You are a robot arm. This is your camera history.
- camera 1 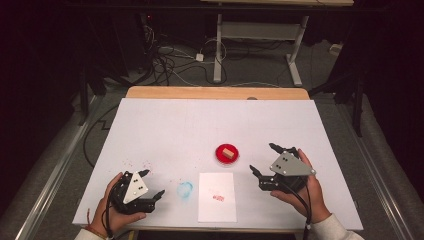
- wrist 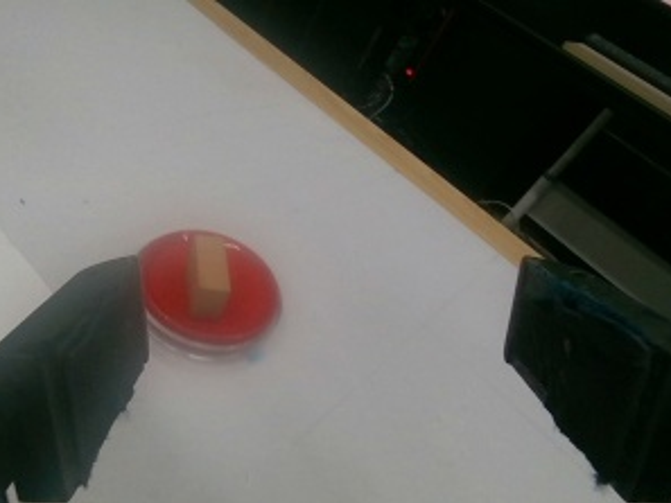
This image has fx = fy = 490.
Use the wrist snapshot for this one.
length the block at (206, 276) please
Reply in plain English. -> The longest visible dimension of the block at (206, 276) is 4.1 cm.
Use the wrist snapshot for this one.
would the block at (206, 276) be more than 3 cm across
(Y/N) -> N.
